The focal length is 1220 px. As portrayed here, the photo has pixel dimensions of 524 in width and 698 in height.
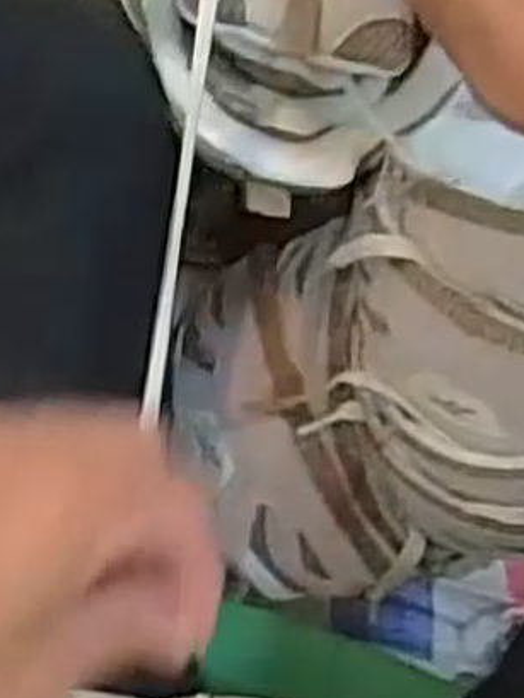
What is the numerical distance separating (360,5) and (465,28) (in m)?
0.085

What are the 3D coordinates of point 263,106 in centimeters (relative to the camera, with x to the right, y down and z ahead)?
(0.1, -8.7, 43.4)

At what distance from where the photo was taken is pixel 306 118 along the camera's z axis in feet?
1.437

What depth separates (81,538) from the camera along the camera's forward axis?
0.276 meters

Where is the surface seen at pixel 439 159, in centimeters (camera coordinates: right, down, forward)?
(6.7, -7.3, 46.5)

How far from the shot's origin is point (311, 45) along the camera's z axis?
15.50 inches

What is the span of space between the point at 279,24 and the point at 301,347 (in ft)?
0.497

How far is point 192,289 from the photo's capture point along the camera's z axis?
0.552 meters

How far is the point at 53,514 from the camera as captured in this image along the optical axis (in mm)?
270

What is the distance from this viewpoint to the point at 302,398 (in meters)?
0.497

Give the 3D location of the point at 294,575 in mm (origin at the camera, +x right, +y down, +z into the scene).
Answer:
(13, 94, 520)

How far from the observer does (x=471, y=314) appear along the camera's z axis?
1.351 ft

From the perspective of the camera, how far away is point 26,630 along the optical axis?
0.903 feet

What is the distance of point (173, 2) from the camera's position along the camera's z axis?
39.3 cm

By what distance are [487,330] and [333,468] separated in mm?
113
